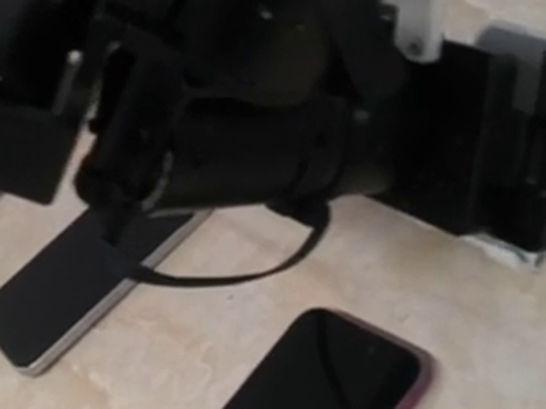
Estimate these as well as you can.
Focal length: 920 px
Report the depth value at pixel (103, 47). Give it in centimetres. Roughly 24.9 cm.
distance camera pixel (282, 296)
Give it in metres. Roughly 0.438 m.
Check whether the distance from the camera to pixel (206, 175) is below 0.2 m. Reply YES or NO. NO.
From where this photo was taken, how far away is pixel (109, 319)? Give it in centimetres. Roughly 47.2 cm.
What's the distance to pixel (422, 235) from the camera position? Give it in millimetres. Roughly 429 mm.
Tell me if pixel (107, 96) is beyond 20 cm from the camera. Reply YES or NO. YES.
